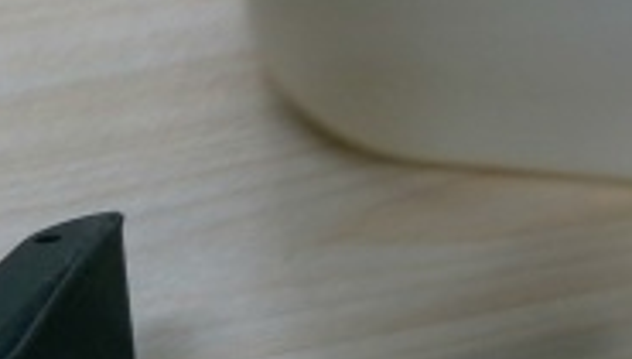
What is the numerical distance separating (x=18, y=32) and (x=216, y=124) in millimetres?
41

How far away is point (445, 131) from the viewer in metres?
0.12

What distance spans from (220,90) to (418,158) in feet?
0.12

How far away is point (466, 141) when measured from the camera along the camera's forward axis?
125 millimetres

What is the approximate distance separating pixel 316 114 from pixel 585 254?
0.05 m

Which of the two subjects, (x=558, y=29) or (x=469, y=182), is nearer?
(x=558, y=29)

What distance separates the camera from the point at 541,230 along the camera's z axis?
0.417ft

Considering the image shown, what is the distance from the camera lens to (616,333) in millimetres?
120

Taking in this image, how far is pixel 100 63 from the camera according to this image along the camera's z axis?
0.450ft

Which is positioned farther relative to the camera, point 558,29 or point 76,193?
point 76,193

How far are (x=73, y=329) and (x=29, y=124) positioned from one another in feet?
0.21

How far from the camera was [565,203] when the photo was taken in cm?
12.9

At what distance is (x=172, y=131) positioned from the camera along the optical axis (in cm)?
13.2

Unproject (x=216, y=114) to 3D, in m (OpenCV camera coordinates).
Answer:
(-0.018, -0.012, 0.134)

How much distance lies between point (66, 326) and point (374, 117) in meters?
0.06

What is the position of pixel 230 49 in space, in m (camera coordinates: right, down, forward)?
(-0.016, -0.024, 0.140)

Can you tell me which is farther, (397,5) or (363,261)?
(363,261)

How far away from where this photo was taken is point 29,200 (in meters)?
0.12

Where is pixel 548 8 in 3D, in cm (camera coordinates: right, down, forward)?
(3.1, -2.3, 9.8)

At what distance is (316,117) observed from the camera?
5.12 inches
